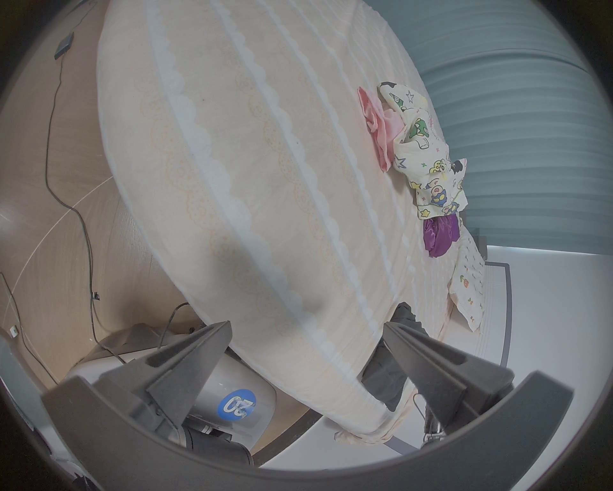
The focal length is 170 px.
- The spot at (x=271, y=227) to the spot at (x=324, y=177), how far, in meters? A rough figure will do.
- 0.08 meters
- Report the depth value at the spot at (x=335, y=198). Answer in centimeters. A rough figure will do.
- 17 centimeters
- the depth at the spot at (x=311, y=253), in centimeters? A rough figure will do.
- 15 centimeters
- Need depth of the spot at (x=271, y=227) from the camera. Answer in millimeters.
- 127 millimeters
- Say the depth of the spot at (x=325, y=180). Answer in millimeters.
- 160 millimeters
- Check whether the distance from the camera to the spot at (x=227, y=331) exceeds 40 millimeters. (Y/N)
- Y
